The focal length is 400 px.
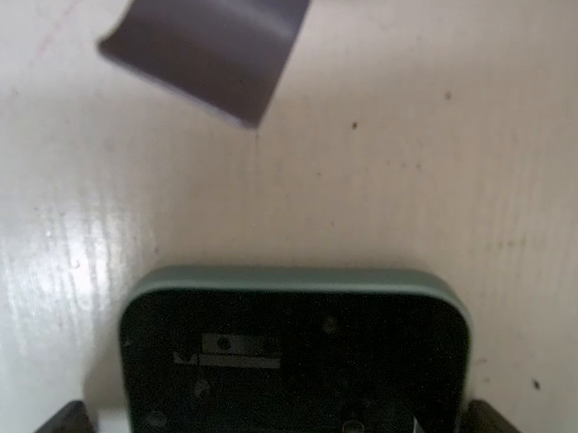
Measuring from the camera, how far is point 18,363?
9.3 cm

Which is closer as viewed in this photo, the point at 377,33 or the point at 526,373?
the point at 377,33

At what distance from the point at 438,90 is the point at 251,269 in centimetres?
4.9

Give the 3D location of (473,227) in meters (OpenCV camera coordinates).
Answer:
(0.038, 0.002, 0.084)

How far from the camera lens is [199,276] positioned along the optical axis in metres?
0.079

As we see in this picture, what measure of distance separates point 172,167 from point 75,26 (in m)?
0.029

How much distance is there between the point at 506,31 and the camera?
0.070m

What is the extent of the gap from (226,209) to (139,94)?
0.088ft

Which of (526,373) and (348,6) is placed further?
(526,373)

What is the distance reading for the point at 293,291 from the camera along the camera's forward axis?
0.078 metres

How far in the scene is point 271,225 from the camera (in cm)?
8.3

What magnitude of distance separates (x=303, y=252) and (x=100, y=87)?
0.165ft

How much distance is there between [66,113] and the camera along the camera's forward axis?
7.4cm

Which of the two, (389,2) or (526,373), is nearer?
(389,2)

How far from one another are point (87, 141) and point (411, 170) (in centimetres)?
6.4

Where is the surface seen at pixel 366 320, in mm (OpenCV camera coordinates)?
(15, 19, 80)

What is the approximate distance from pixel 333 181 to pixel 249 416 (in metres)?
0.051

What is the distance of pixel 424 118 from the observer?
0.248 feet

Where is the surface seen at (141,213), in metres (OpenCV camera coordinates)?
(-0.031, -0.001, 0.082)

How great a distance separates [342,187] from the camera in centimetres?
8.0

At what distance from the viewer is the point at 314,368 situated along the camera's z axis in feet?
0.276
